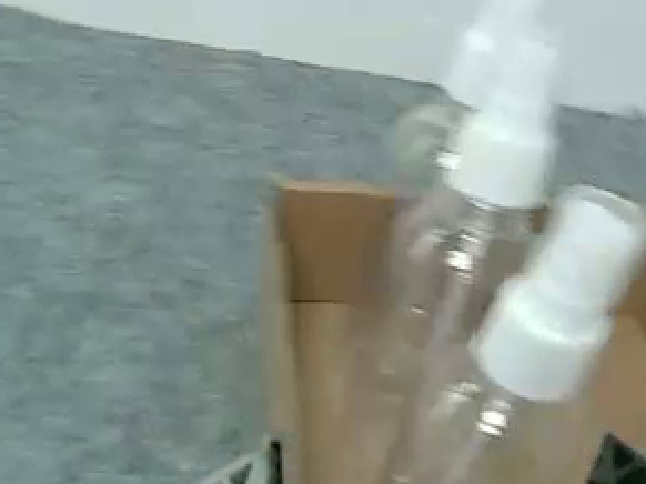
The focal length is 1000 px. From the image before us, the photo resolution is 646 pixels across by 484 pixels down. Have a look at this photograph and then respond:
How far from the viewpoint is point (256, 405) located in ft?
1.212

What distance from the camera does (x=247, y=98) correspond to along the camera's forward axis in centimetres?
50.7

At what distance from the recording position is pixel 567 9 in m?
0.553

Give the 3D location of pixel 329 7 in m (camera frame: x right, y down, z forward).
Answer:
(0.004, -0.127, 0.559)

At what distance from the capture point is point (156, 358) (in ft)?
1.245

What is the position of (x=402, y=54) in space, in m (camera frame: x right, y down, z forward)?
(0.046, -0.106, 0.573)

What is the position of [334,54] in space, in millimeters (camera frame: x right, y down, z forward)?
(7, -106, 576)

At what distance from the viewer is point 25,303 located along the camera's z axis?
1.286 ft

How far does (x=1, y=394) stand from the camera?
36.0 cm

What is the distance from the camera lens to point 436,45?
1.870 ft

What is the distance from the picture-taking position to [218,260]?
1.391 feet

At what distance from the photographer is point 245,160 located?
0.475m
